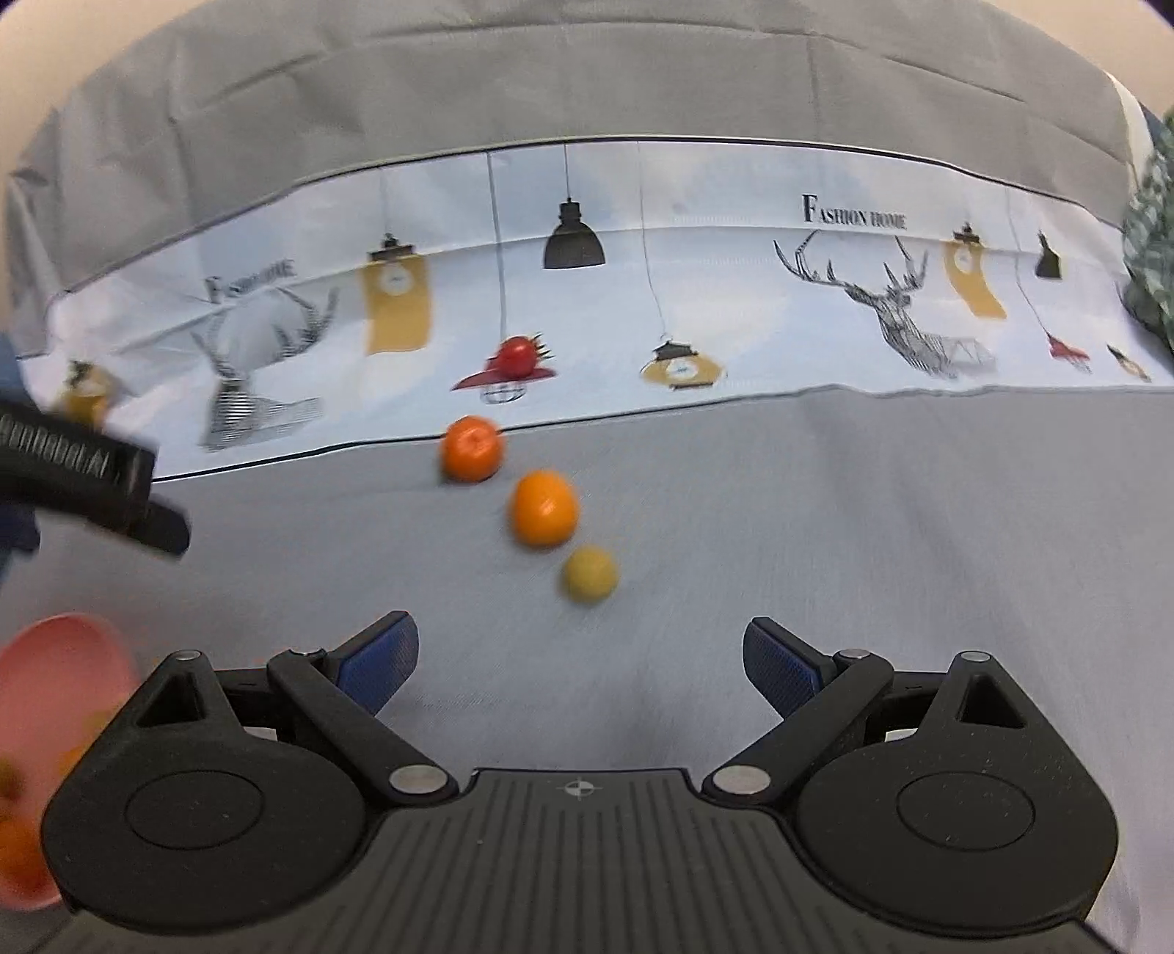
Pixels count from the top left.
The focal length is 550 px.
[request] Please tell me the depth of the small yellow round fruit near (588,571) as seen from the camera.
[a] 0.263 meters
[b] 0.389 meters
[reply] a
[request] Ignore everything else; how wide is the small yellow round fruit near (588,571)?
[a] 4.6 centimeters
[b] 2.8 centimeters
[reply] b
